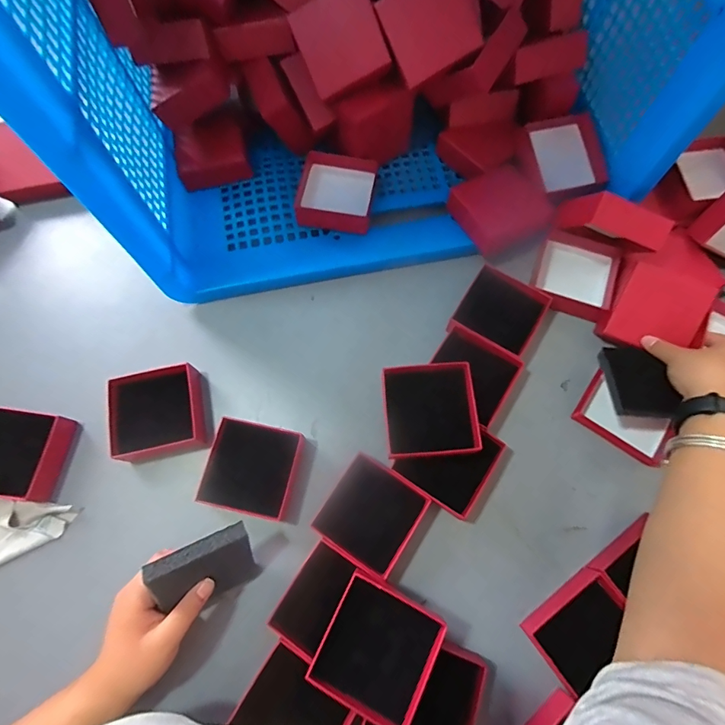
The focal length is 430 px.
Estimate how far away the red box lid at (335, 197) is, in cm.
52.8
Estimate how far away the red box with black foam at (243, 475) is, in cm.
45.2
